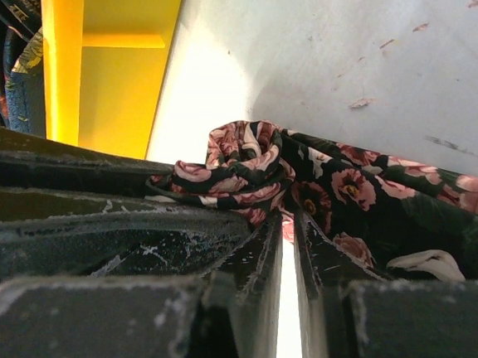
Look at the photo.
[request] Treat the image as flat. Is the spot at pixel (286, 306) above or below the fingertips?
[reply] below
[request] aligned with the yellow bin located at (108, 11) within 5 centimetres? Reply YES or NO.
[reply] NO
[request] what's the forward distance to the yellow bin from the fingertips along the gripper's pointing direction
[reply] 6.7 centimetres
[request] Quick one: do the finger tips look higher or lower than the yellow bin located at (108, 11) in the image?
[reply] lower
